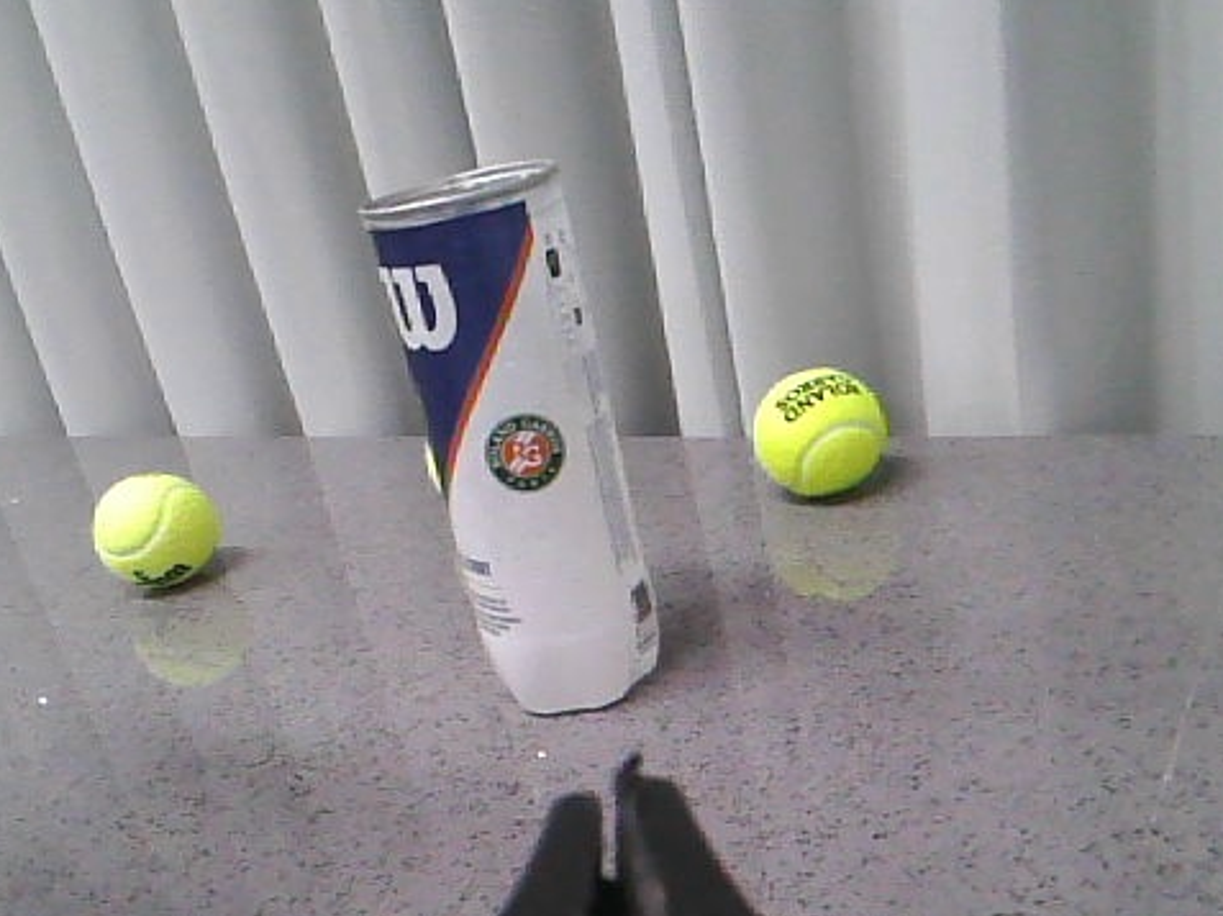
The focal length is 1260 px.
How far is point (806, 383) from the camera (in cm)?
64.6
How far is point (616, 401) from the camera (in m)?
0.831
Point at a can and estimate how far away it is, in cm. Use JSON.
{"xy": [521, 450], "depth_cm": 45.1}
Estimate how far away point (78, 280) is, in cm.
105.6
